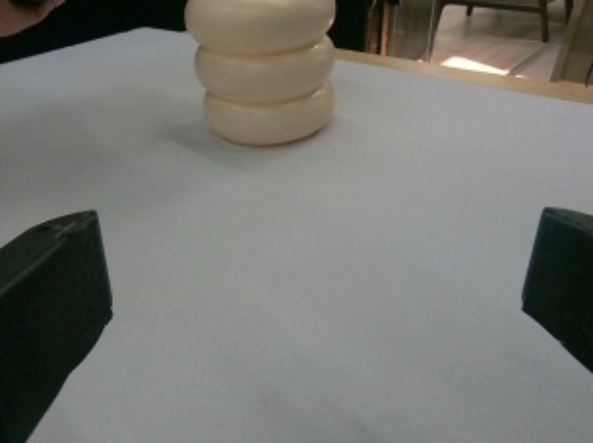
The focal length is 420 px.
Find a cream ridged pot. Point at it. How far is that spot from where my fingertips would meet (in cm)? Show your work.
Where the fingertips would meet: at (319, 256), depth ≈ 11.2 cm
Cream ridged pot: at (264, 55), depth ≈ 27.1 cm
Ahead = object depth − fingertip depth = 27.1 − 11.2 = 15.9 cm
Right of the fingertips ≈ -2.3 cm
Down from the fingertips ≈ -12.1 cm
Straight-line distance = √(ahead² + right² + down²) = √(15.9² + (-2.3)² + (-12.1)²) = 20.1 cm
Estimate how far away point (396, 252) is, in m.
0.210
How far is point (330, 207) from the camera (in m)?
0.245
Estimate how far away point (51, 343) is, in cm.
7.0
